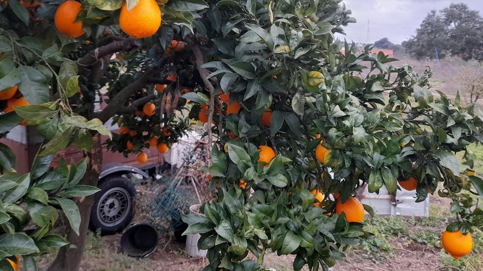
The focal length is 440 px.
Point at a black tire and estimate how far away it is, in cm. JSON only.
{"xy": [112, 205], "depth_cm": 357.9}
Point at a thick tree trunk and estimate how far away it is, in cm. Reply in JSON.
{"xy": [75, 240], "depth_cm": 236.6}
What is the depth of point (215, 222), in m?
1.181
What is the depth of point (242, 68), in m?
1.335
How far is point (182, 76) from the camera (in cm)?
182.9
